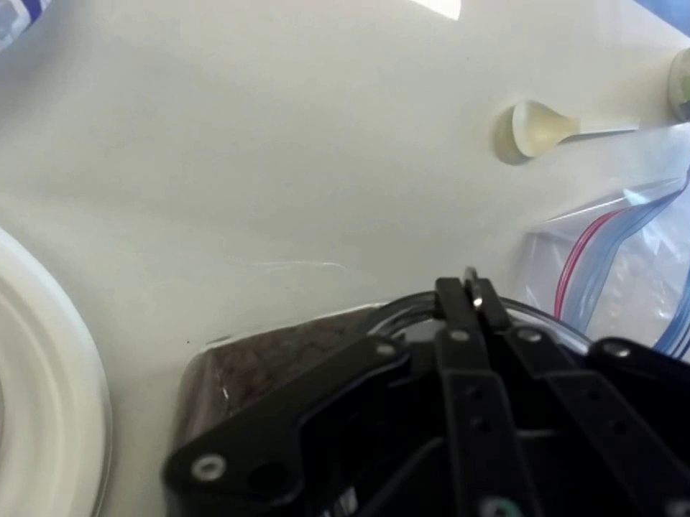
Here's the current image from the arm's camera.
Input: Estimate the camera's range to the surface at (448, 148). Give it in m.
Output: It's 0.311 m away.
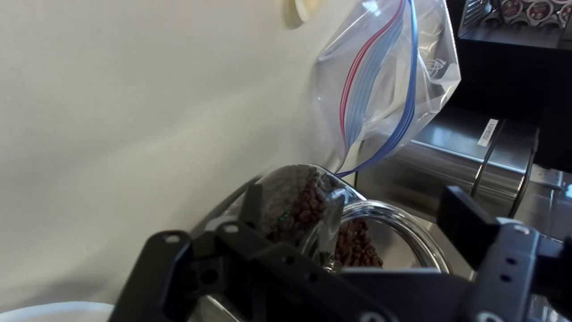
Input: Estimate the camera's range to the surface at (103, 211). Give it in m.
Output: It's 0.200 m away.
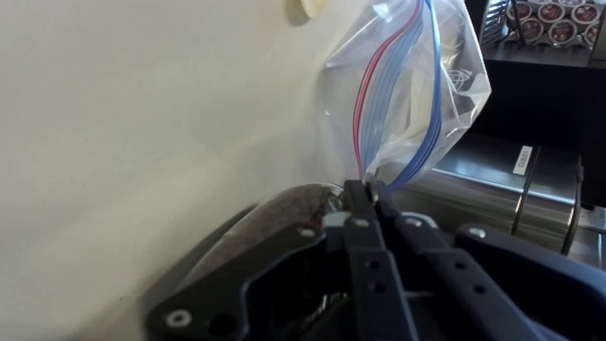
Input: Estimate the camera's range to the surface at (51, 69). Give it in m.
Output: It's 0.157 m away.
